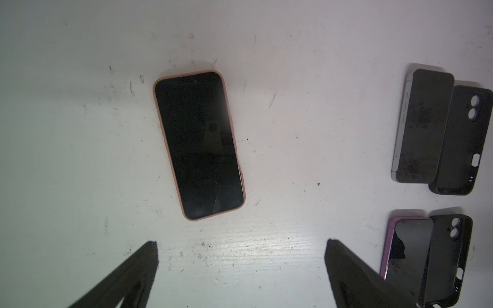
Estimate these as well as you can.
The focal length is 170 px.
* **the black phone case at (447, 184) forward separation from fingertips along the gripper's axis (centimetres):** 15
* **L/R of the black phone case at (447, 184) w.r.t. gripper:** right
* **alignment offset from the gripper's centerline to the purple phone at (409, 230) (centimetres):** 25 right and 12 down
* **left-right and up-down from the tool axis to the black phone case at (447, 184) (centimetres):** 32 right and 7 down
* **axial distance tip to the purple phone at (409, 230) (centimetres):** 11
